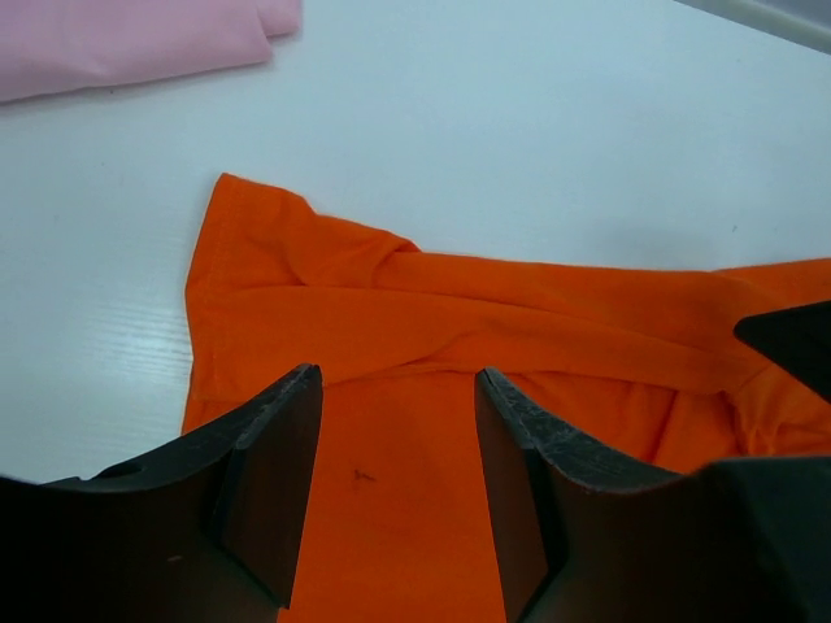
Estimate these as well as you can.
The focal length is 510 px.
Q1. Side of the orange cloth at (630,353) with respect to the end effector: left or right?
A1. right

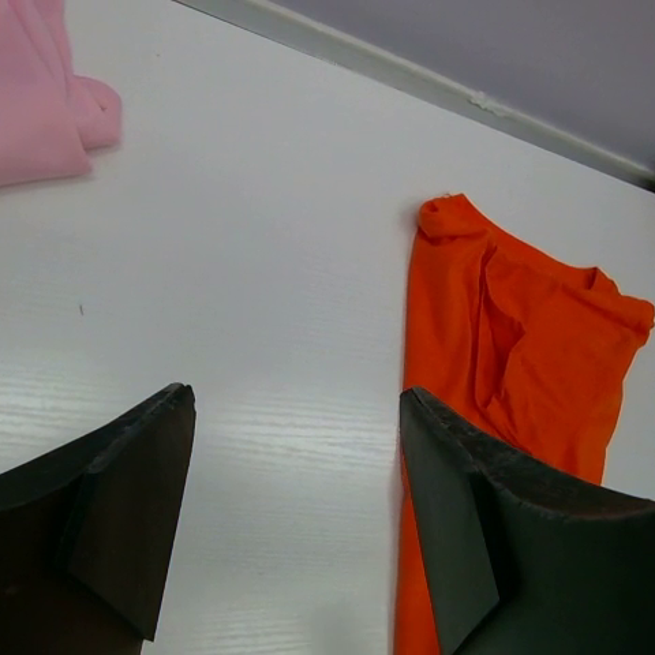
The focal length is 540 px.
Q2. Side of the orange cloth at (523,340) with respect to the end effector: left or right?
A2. right

